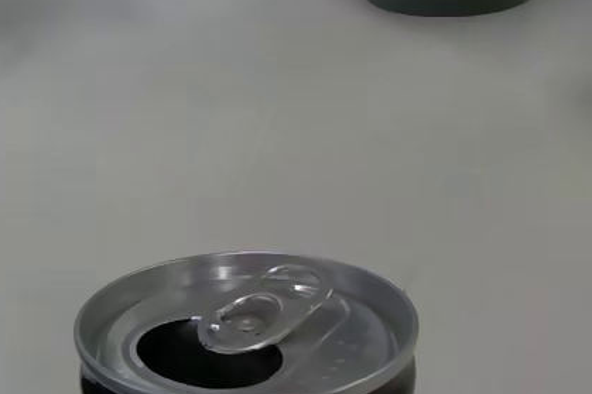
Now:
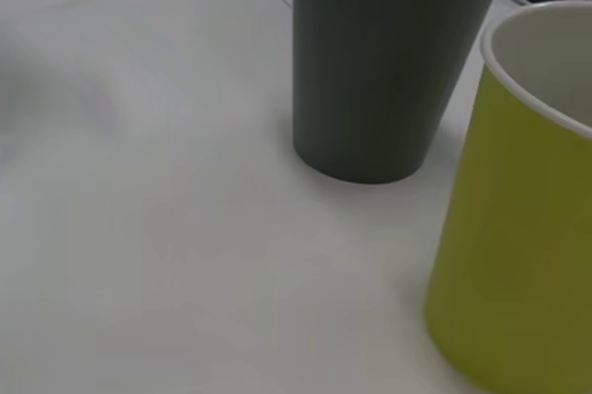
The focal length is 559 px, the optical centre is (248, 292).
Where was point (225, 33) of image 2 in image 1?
out of view
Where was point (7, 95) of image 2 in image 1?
[16, 11]
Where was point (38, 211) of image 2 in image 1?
[62, 91]
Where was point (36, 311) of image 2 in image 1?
[68, 178]
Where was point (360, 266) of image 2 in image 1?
[501, 81]
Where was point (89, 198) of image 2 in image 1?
[124, 73]
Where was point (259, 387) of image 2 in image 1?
[408, 215]
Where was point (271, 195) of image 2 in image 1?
[355, 40]
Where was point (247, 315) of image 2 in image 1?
[363, 146]
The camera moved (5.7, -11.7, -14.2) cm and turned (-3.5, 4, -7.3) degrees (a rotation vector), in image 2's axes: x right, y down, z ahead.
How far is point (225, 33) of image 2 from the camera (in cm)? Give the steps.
Match in image 1: out of view, so can't triangulate
Depth ≈ 83.0 cm
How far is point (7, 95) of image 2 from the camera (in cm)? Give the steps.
Match in image 1: (16, 11)
Lens distortion: small
Without the rotation = (16, 11) rotated by (3.5, -4, 7.3) degrees = (3, -75)
Shift in y = -75 − 95 = -170 px
Pixels from centre = -75 − 292 = -367 px
Depth = (focal length × move down − pixels from centre × move ahead) / shift = (559 × (-11.7) − (-367) × (-14.2)) / (-170) = (-6540.3 − 5211.4) / (-170) = -11751.7 / (-170) = 69.1 cm
